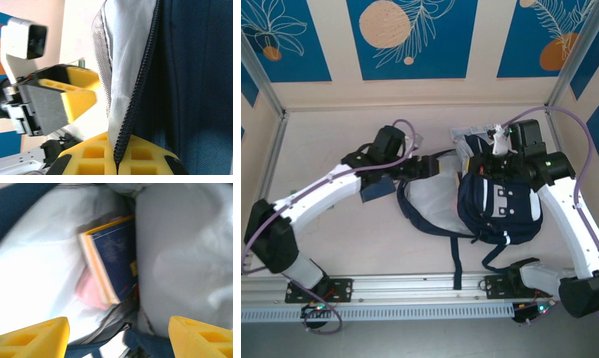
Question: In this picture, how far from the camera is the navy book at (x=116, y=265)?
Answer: The camera is 26.2 cm from the navy book at (x=116, y=265).

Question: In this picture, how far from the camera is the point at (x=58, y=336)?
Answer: The camera is 7.8 cm from the point at (x=58, y=336).

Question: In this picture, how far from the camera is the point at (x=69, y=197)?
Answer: The camera is 22.9 cm from the point at (x=69, y=197).

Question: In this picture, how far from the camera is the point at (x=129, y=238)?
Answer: The camera is 29.3 cm from the point at (x=129, y=238).

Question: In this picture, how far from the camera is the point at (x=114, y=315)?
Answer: The camera is 34.5 cm from the point at (x=114, y=315).

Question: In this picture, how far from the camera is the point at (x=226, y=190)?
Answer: The camera is 17.0 cm from the point at (x=226, y=190).

